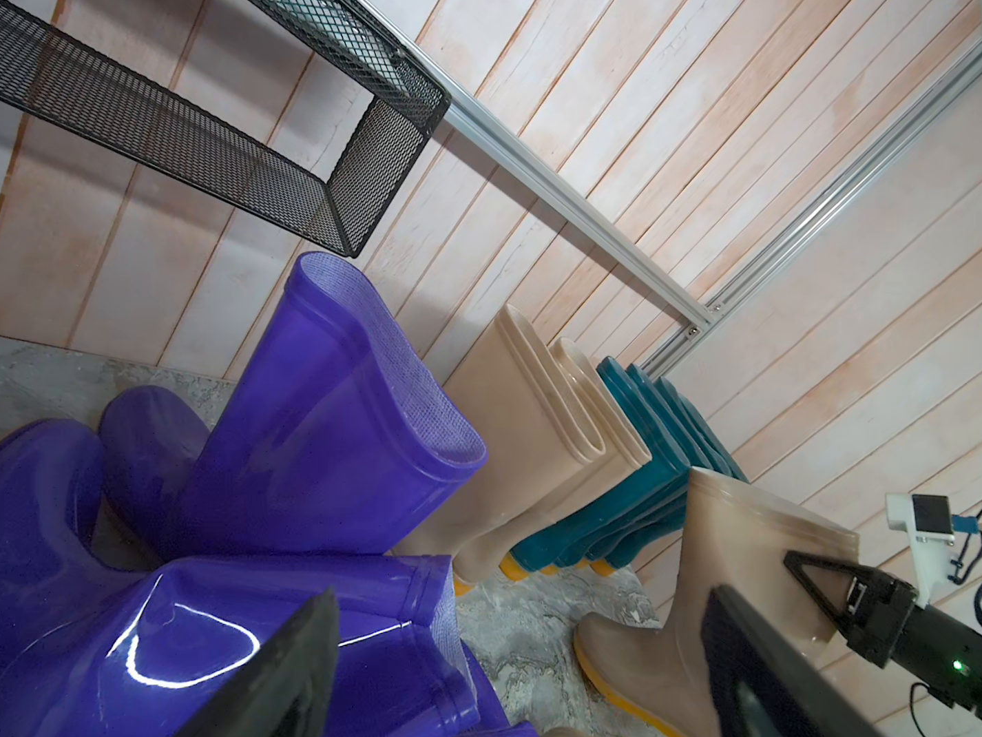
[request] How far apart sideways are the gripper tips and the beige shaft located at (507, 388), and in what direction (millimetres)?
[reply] left 12 millimetres
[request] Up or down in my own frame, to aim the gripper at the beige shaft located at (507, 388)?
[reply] down
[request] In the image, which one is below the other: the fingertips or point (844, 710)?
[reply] point (844, 710)
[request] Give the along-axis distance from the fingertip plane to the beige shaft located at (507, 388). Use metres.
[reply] 0.287 metres
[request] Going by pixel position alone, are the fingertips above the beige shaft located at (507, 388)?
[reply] no
